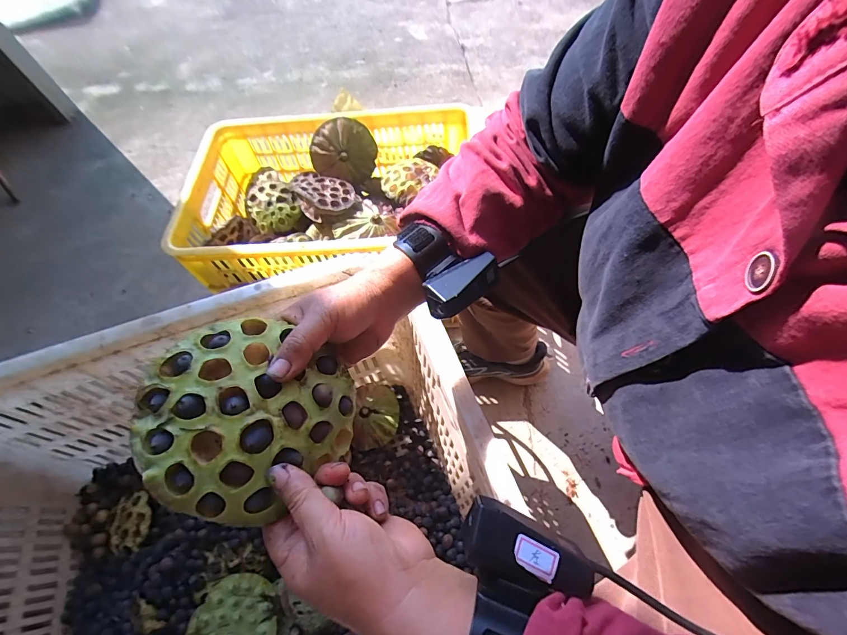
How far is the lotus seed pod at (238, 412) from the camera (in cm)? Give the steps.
Endpoints: (130, 422), (352, 422)
Real span: about 15.9 cm
Apparent span = 352 - 130 = 222 px
Focal length: about 370 px
Distance = focal length * real span / apparent span = 370 * 15.9 / 222 = 26.5 cm
